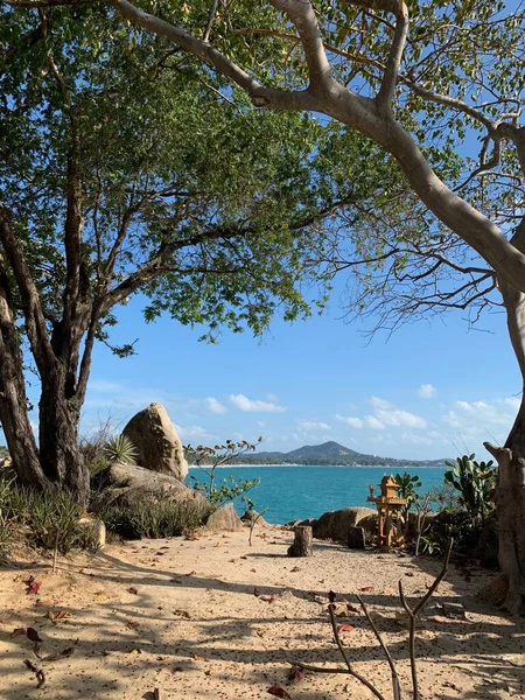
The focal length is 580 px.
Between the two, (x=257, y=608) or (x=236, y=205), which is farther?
(x=236, y=205)

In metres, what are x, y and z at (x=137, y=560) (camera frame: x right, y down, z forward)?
(-1.62, 2.72, 7.52)

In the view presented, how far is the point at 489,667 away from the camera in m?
4.59

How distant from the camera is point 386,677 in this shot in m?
4.23

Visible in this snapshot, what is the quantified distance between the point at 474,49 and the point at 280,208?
415 cm

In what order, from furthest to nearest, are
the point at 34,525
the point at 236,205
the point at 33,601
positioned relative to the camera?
1. the point at 236,205
2. the point at 34,525
3. the point at 33,601

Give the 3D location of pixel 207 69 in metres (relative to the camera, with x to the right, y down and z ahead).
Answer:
(-0.93, -4.70, 9.75)

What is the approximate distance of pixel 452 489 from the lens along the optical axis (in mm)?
10938

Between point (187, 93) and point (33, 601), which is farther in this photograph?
point (187, 93)

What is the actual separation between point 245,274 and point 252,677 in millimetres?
8825

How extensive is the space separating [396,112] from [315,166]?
7.71ft

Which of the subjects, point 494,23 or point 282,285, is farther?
point 282,285

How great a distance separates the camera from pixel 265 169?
10.7 m

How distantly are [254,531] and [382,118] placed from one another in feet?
29.9

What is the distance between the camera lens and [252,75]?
9242 mm

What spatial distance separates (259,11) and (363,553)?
27.4 ft

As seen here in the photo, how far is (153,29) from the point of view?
17.0ft

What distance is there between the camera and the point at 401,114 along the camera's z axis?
933 centimetres

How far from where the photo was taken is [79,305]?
391 inches

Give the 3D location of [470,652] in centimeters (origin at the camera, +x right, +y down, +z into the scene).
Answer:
(175, 254, 489)

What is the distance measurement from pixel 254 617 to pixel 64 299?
21.2ft

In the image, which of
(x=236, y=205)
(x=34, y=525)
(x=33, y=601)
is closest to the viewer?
(x=33, y=601)

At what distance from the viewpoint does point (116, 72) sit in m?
9.55
